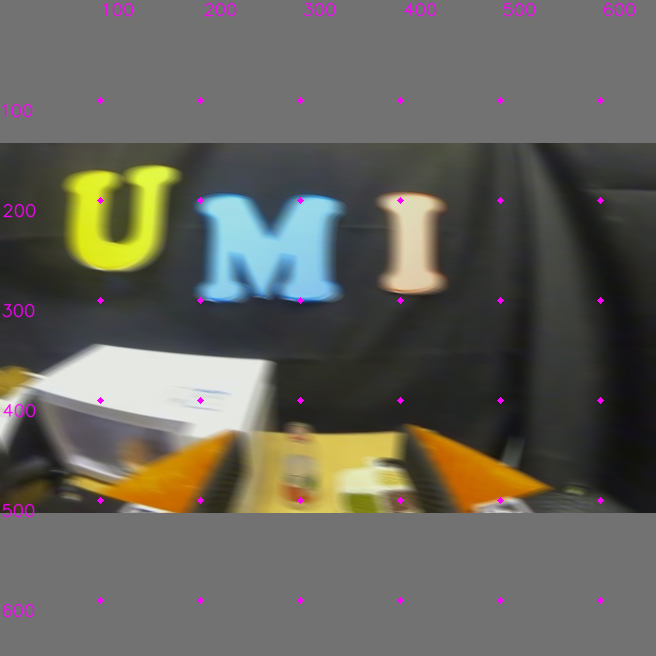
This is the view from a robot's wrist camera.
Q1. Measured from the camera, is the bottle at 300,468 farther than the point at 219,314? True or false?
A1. false

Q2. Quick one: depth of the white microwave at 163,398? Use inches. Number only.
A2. 17.0

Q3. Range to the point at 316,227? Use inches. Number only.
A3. 30.5

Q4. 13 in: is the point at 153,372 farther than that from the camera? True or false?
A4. true

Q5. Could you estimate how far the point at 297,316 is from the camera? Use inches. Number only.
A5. 32.2

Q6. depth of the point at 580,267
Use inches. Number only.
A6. 23.8

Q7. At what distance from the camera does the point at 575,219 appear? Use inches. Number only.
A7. 23.3

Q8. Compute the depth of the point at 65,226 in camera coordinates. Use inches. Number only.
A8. 25.5

